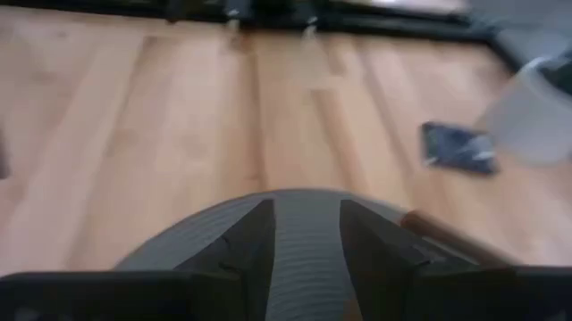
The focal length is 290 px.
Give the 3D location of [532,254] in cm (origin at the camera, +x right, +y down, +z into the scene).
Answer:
(21.3, 7.9, 24.8)

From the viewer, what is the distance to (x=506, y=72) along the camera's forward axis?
0.431 m

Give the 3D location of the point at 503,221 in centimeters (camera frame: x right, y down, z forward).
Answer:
(20.2, 5.4, 26.5)

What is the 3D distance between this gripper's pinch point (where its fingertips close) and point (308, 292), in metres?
0.119

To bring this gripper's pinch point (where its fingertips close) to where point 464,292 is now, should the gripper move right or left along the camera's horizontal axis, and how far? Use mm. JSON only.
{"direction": "right", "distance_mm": 18}

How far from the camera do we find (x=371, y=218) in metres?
0.087

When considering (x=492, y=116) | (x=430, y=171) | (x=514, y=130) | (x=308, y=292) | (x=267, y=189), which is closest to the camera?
(x=308, y=292)

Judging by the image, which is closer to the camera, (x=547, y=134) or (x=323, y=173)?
(x=323, y=173)

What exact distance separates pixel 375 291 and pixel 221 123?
0.240 metres

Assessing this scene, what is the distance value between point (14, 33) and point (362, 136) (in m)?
0.410

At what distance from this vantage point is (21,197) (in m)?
0.216

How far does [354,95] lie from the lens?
34.5cm

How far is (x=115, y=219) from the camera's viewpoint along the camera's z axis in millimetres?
216

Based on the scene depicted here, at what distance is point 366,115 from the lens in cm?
32.7

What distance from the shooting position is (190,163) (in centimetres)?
25.6

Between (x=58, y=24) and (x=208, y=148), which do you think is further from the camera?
(x=58, y=24)

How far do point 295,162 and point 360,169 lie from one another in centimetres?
6.3

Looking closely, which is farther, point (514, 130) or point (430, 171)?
point (514, 130)

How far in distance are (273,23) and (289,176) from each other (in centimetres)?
24.3

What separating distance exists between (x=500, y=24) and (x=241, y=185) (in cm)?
53.1

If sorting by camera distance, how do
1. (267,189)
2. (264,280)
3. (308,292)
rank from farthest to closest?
(267,189), (308,292), (264,280)

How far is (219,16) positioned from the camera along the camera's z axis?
395 millimetres

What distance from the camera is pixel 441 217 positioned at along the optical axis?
25.8cm

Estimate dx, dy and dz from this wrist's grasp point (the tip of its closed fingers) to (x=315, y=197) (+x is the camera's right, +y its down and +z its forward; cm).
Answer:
(1.6, 1.1, 14.1)

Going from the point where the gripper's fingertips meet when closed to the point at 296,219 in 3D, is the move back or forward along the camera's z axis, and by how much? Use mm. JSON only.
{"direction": "forward", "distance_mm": 126}

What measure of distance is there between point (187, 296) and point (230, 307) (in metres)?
0.013

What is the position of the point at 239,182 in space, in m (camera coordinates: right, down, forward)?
(-0.039, 0.017, 0.250)
